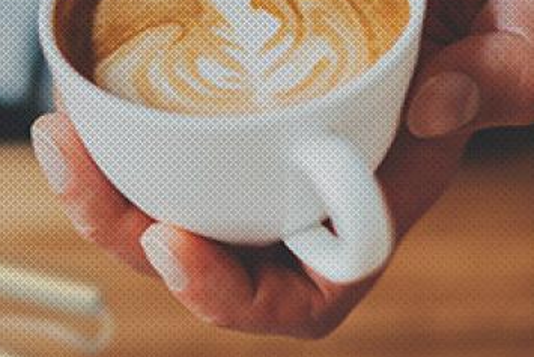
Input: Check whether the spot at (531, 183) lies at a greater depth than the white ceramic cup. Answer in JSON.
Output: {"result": true}
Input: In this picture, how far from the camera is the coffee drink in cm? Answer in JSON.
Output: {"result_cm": 53.5}
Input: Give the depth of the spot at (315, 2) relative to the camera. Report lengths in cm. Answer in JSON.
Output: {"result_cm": 53.6}
